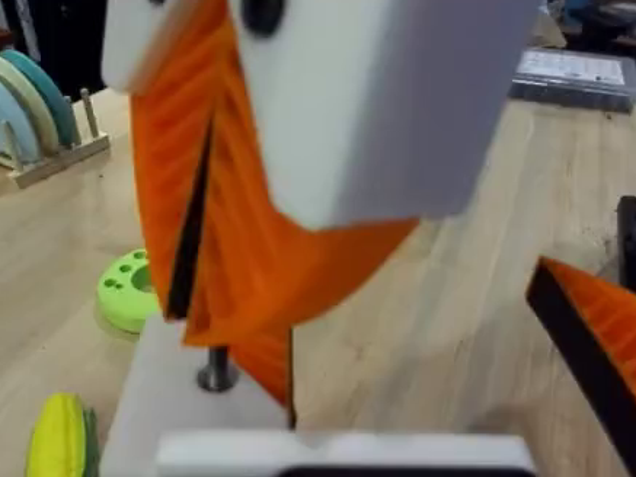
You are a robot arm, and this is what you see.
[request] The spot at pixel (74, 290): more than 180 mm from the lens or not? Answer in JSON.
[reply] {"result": true}
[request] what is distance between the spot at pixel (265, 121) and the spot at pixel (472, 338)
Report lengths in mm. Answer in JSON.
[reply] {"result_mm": 348}
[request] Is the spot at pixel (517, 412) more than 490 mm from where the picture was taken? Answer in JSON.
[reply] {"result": false}
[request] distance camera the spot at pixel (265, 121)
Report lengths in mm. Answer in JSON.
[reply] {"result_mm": 89}
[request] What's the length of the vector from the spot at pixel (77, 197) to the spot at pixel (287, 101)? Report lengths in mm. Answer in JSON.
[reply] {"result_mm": 516}
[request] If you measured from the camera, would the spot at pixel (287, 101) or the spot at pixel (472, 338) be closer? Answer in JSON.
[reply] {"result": "spot at pixel (287, 101)"}
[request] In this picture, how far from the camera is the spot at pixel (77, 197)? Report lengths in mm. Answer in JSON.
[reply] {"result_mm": 538}
